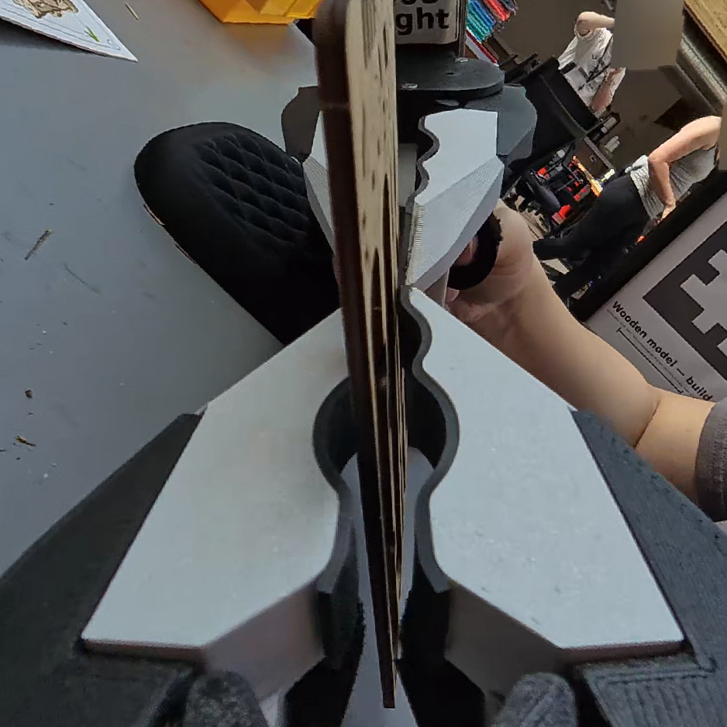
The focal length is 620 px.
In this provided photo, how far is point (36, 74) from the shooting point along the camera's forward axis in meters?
0.248

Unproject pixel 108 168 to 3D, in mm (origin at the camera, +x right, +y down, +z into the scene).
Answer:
(-96, -75, 243)

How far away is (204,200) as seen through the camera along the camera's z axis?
0.802ft

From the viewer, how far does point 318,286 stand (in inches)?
10.33

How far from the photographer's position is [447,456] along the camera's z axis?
0.088m

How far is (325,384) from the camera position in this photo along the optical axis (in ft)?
0.336

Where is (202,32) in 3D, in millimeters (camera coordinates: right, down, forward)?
(-107, -223, 423)

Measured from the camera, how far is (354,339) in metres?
0.083

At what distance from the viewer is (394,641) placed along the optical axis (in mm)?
145

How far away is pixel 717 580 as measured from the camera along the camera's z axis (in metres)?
0.069

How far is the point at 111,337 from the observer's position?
0.625ft

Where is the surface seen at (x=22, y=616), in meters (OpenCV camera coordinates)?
(-0.037, 0.027, 0.070)
